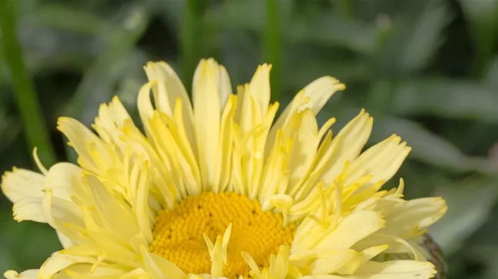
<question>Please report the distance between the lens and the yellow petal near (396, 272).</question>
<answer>24.1 cm.</answer>
